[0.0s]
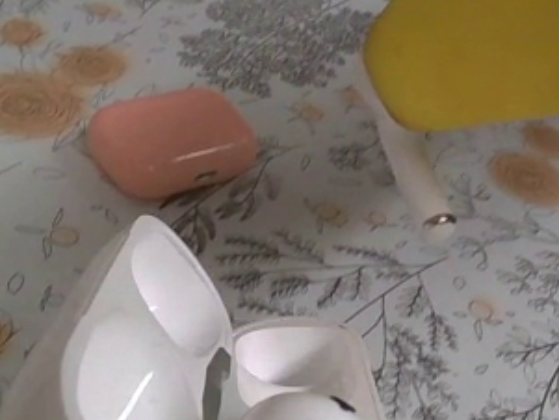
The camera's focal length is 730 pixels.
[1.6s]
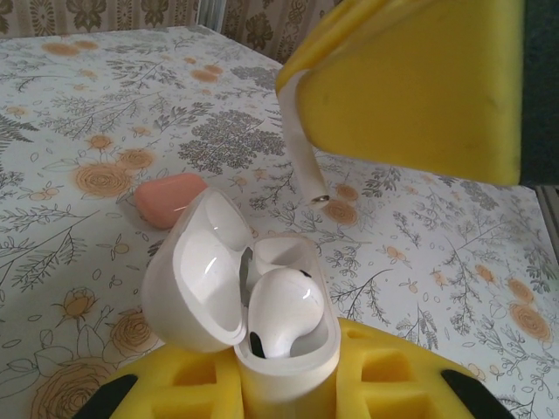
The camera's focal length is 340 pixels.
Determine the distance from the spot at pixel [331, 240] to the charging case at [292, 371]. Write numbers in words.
Twenty-six centimetres.
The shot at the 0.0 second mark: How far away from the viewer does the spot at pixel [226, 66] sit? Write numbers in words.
Thirty-five centimetres.
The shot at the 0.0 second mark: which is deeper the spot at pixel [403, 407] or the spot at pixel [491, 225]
The spot at pixel [491, 225].
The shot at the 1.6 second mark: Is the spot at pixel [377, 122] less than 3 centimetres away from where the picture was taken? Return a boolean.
False
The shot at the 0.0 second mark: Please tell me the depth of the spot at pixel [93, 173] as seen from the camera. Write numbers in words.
Twenty-seven centimetres.
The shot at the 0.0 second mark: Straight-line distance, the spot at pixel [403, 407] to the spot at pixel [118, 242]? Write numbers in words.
Fifteen centimetres.
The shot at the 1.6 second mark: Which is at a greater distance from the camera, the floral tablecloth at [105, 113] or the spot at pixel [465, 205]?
The spot at pixel [465, 205].
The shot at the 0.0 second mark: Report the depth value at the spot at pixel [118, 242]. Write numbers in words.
Nine centimetres.
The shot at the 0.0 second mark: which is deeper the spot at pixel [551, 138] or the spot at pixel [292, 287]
The spot at pixel [551, 138].
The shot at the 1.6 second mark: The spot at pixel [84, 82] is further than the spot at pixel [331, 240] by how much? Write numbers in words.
Seven centimetres.
